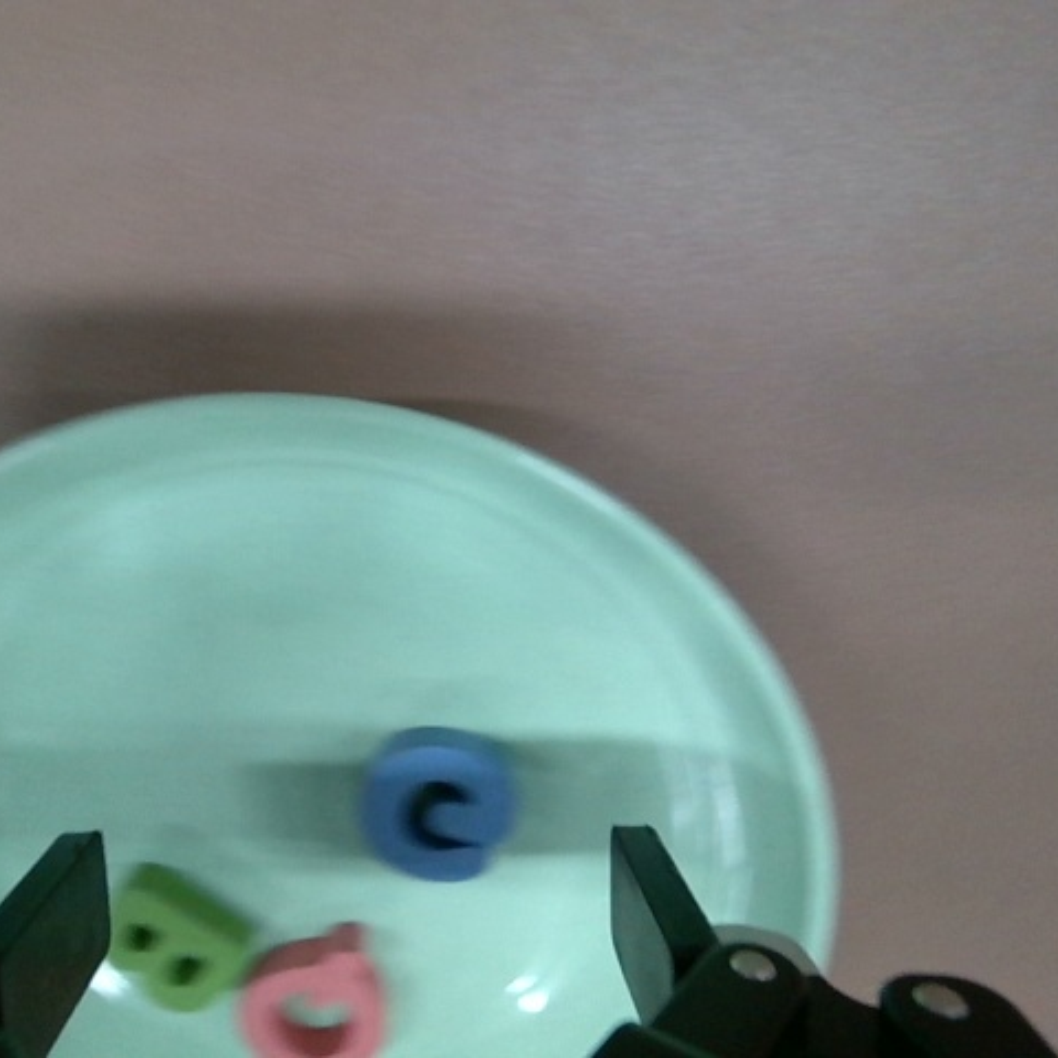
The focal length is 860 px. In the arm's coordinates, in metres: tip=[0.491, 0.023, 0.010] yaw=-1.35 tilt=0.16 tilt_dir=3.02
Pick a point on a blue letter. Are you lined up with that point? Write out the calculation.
Blue letter: at (437, 801)
Going straight down, the gripper lands at: (361, 826)
Error right in the image ≈ 0.014 m
Error up in the image ≈ 0.005 m
Image right, in the arm's axes = (cos(yaw), sin(yaw)) = (cos(-1.35), sin(-1.35)) = (0.219, -0.976)
Image up, in the arm's axes = (-sin(yaw), cos(yaw)) = (0.976, 0.219)
Move = error right × image right + error up × image up = 0.014 × (0.219, -0.976) + 0.005 × (0.976, 0.219) = (0.008, -0.013) m
Target = tip + move = (0.491, 0.023) + (0.008, -0.013) = (0.499, 0.010) m
Distance to move = √(0.008² + (-0.013)²) = 0.015 m
Lined up (within 0.02 m)? 0.015 < 0.02, so yes
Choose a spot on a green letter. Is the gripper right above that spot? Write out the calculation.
Green letter: at (177, 935)
Going straight down, the gripper lands at: (361, 826)
Error right in the image ≈ -0.040 m
Error up in the image ≈ -0.028 m
Image right, in the arm's axes = (cos(yaw), sin(yaw)) = (cos(-1.35), sin(-1.35)) = (0.219, -0.976)
Image up, in the arm's axes = (-sin(yaw), cos(yaw)) = (0.976, 0.219)
Move = error right × image right + error up × image up = -0.040 × (0.219, -0.976) + (-0.028) × (0.976, 0.219) = (-0.036, 0.033) m
Target = tip + move = (0.491, 0.023) + (-0.036, 0.033) = (0.455, 0.056) m
Distance to move = √((-0.036)² + 0.033²) = 0.049 m
Lined up (within 0.02 m)? 0.049 ≥ 0.02, so no
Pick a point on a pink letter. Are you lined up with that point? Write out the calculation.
Pink letter: at (316, 992)
Going straight down, the gripper lands at: (361, 826)
Error right in the image ≈ -0.012 m
Error up in the image ≈ -0.043 m
Image right, in the arm's axes = (cos(yaw), sin(yaw)) = (cos(-1.35), sin(-1.35)) = (0.219, -0.976)
Image up, in the arm's axes = (-sin(yaw), cos(yaw)) = (0.976, 0.219)
Move = error right × image right + error up × image up = -0.012 × (0.219, -0.976) + (-0.043) × (0.976, 0.219) = (-0.045, 0.002) m
Target = tip + move = (0.491, 0.023) + (-0.045, 0.002) = (0.446, 0.025) m
Distance to move = √((-0.045)² + 0.002²) = 0.045 m
Lined up (within 0.02 m)? 0.045 ≥ 0.02, so no
